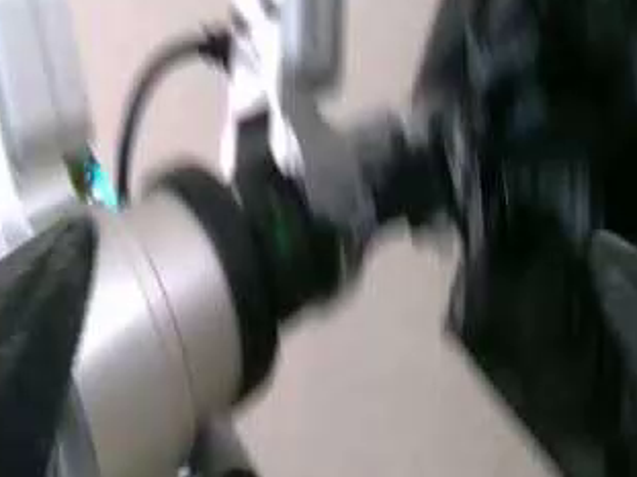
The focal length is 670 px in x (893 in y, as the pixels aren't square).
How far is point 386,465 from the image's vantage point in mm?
643

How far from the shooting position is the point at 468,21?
37.0 cm

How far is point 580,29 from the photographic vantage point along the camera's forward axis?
349 millimetres

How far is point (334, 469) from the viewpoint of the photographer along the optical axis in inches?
27.14

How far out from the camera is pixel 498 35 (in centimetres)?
36.2

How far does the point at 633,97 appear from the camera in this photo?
342 mm

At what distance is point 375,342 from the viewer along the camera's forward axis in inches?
23.40

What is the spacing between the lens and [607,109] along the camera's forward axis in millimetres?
348

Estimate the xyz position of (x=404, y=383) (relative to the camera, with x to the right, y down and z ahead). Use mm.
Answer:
(74, 96, 593)

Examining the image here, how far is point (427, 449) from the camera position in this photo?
60.6 cm

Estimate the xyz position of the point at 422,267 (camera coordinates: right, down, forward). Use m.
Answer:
(0.081, 0.017, 0.534)
